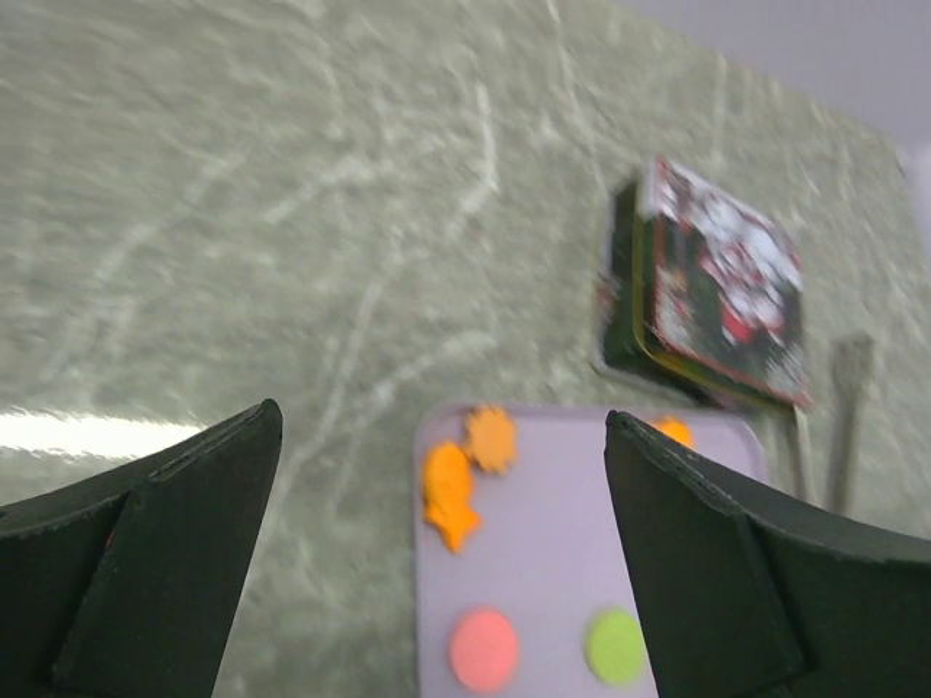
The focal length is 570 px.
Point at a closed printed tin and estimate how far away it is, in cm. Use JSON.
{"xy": [720, 284], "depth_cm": 42.4}
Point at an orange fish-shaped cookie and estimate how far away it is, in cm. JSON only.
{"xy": [453, 496], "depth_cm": 33.6}
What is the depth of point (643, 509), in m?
0.117
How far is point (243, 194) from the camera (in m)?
0.355
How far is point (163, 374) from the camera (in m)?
0.307
